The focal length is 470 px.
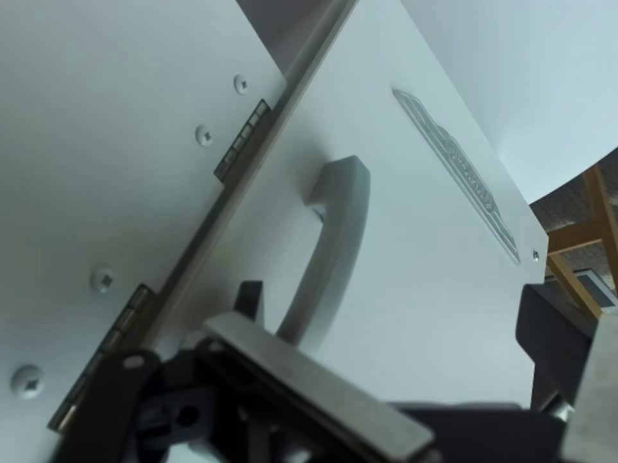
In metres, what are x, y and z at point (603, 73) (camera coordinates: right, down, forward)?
(0.213, -0.115, 0.346)

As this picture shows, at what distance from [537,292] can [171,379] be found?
0.12 metres

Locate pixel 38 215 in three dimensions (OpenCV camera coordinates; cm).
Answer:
(-7.4, -0.5, 12.9)

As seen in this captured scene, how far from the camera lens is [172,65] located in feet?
0.56

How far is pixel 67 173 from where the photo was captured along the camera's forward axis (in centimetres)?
13.6

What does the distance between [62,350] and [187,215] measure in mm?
59

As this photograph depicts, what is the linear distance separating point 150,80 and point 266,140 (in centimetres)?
5.5

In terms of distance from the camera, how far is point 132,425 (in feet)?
0.27

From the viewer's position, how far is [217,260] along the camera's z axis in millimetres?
166

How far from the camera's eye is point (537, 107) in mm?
382

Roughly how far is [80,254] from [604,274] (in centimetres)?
183.0

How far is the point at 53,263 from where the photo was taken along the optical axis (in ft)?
0.43

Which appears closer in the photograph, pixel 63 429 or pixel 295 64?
pixel 63 429

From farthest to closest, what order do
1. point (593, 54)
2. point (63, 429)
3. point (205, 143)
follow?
point (593, 54), point (205, 143), point (63, 429)

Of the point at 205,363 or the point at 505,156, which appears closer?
the point at 205,363

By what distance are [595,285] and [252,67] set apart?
1806 mm

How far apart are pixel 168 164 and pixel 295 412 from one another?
109 mm

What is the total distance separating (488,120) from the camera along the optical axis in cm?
40.4

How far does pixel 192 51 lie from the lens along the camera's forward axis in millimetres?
178

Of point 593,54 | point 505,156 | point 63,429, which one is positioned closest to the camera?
point 63,429

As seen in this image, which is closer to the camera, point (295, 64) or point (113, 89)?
point (113, 89)

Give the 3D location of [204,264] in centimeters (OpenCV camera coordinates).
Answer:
(-3.6, 1.1, 16.2)

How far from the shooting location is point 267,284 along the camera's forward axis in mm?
181
